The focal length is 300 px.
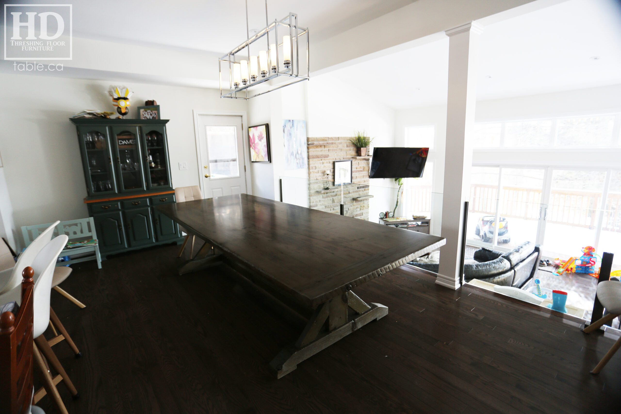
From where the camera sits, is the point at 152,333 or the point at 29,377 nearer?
the point at 29,377

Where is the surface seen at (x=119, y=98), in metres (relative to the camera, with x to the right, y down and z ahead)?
(-2.46, -1.40, 3.83)

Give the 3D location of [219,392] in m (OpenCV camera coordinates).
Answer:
(-0.51, 1.04, 1.67)

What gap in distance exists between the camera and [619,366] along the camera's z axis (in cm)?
177

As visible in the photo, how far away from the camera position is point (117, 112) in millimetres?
3988

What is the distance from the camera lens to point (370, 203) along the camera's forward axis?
14.1ft

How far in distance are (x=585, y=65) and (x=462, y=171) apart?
3.39 m

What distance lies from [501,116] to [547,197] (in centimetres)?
179

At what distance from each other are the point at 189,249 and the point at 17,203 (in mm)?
2005

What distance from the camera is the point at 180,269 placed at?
10.5 ft

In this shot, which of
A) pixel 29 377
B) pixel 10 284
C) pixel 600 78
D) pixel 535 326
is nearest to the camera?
pixel 29 377

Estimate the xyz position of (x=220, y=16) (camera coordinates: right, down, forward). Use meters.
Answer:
(-0.86, -1.82, 2.84)

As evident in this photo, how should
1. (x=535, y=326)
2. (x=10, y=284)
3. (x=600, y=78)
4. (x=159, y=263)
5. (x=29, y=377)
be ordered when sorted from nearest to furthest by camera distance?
(x=29, y=377) → (x=10, y=284) → (x=535, y=326) → (x=159, y=263) → (x=600, y=78)

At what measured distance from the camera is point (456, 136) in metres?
2.63

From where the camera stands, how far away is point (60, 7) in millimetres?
2572

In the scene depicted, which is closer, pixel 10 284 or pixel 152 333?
pixel 10 284

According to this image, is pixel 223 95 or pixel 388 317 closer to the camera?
pixel 388 317

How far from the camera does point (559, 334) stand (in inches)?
81.4

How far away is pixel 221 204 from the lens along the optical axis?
133 inches

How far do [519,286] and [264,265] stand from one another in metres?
3.62

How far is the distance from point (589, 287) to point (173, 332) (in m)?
6.08

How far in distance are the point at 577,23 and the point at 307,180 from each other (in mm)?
3834

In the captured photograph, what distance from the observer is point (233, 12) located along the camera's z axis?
9.04 feet
